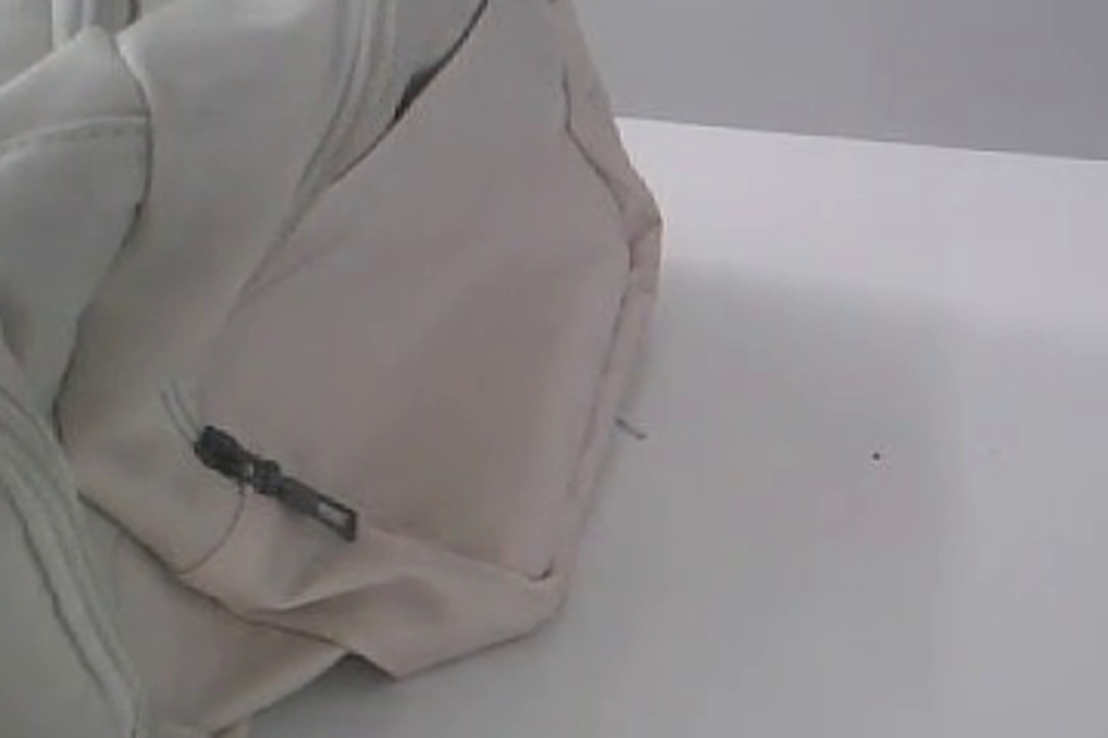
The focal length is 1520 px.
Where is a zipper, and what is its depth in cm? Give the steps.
Location: (217, 449)
Opposite edges: (199, 439), (355, 533)
Apparent span = sqrt((355 - 199)^2 + (533 - 439)^2) = 182 px
Physical span ≈ 4.2 cm
Depth = focal length * physical span / apparent span = 1520 * 4.2 / 182 = 35.1 cm
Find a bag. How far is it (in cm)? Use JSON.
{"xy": [199, 285], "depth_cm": 27.7}
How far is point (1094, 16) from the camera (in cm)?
104.8
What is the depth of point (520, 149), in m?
0.433
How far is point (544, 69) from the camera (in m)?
0.440
